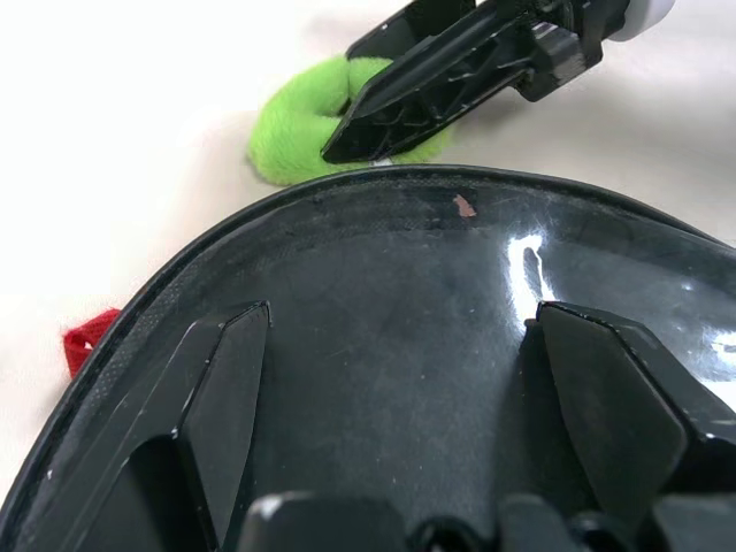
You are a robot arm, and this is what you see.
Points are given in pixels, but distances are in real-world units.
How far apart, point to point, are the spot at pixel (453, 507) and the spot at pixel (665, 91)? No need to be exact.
0.18 metres
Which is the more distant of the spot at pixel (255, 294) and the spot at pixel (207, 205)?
The spot at pixel (207, 205)
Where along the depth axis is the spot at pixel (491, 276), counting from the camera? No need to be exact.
0.12 metres
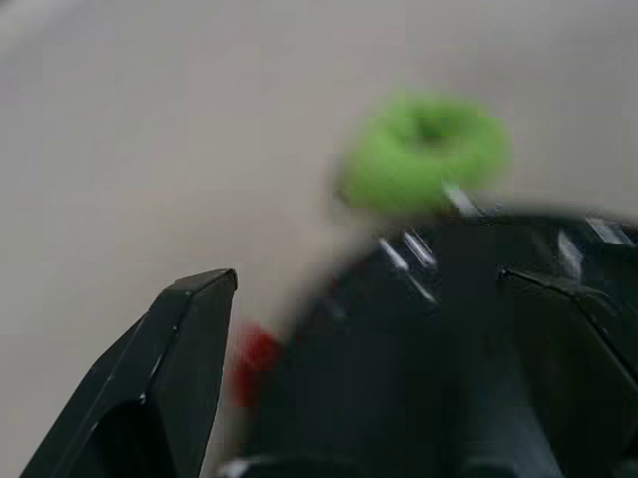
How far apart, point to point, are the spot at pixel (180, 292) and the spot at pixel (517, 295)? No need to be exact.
0.07 metres
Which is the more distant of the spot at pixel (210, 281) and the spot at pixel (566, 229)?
The spot at pixel (566, 229)
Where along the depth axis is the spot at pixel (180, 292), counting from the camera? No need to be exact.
0.08 metres
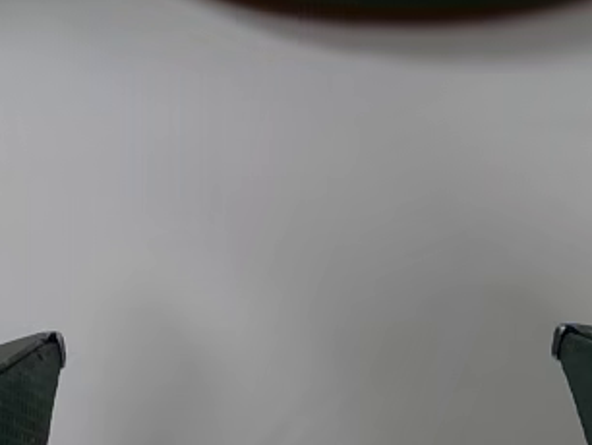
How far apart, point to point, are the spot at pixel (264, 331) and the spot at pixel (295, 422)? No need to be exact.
0.02 metres
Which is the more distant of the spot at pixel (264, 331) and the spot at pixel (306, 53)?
The spot at pixel (306, 53)
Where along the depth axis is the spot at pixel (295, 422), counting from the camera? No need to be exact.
0.14 metres
